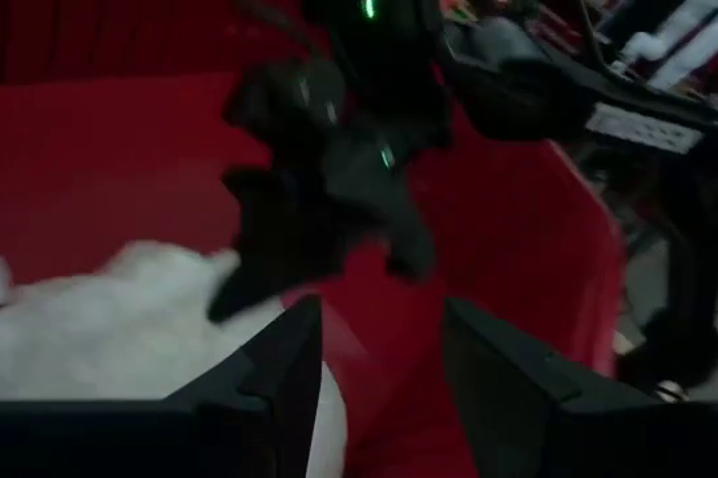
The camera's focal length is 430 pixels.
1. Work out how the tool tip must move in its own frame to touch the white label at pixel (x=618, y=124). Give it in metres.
right: 0.171m / up: 0.033m / forward: 0.206m
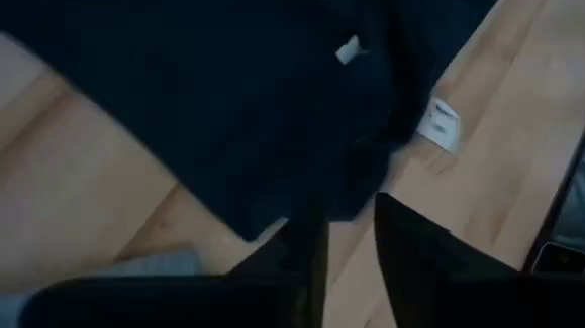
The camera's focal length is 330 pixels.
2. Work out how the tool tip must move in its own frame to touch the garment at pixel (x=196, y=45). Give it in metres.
left: 0.095m / up: 0.047m / forward: 0.125m
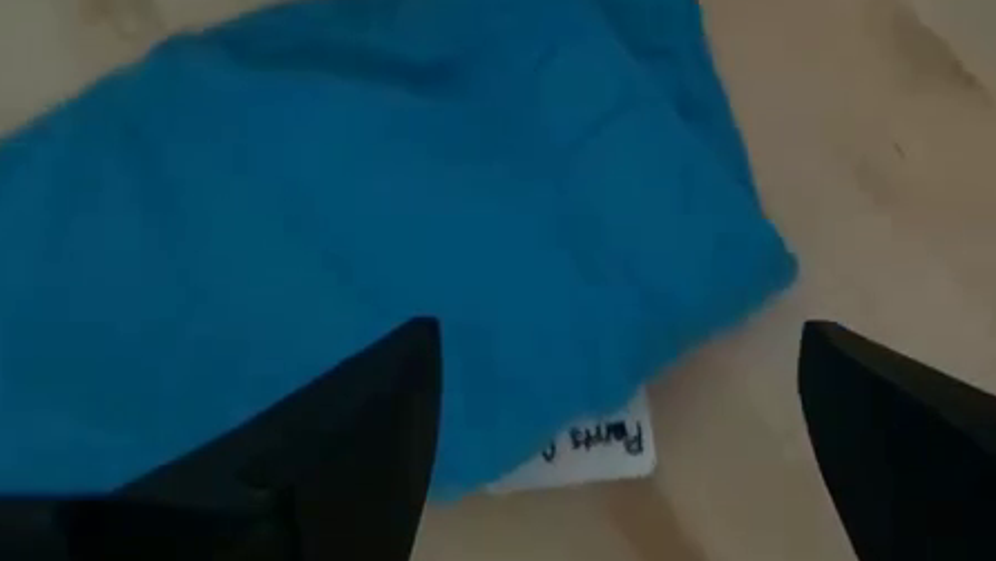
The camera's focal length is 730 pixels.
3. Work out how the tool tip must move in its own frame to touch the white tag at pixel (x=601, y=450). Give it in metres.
left: 0.003m / down: 0.065m / forward: 0.064m
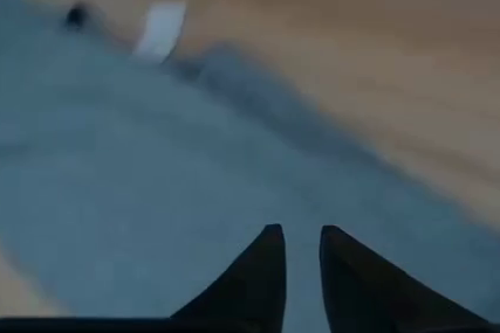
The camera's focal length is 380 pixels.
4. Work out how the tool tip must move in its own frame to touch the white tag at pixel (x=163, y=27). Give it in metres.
left: 0.094m / up: 0.060m / forward: 0.229m
